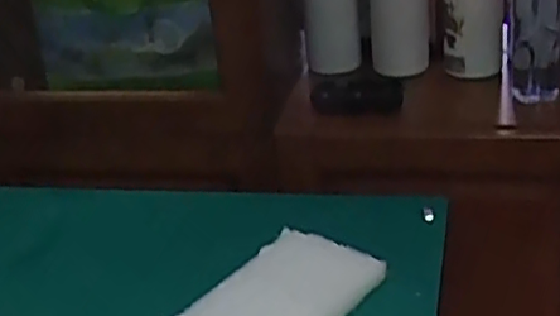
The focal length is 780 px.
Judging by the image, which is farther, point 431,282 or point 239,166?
point 239,166

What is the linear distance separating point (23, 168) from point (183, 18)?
11.94 inches

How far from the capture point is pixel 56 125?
3.436ft

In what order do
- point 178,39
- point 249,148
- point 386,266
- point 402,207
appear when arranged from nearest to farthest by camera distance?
point 386,266 < point 402,207 < point 249,148 < point 178,39

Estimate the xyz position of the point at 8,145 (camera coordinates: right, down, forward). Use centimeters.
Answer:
(-37.0, -1.7, 108.0)

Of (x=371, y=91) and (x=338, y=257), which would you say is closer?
(x=338, y=257)

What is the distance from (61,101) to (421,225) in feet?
1.65

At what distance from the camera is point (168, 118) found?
3.218ft

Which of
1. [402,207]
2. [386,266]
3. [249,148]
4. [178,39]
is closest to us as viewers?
[386,266]

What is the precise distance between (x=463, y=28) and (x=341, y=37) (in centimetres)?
18.6

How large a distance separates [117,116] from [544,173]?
1.744 feet

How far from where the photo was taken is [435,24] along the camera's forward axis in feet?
3.60

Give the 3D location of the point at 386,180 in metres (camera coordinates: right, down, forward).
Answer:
(0.133, 0.028, 0.970)

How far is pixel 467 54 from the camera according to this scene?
1086 millimetres

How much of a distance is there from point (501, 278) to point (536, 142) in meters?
0.25

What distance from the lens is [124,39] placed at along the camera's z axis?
1078 mm

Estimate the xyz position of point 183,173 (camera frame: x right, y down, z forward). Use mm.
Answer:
(-127, 21, 1034)

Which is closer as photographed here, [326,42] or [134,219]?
[134,219]

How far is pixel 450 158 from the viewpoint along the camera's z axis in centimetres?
90.6

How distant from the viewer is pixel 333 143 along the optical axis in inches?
38.63

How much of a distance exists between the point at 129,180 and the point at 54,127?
121 mm

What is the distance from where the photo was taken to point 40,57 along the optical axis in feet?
3.63

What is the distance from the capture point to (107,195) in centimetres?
97.5
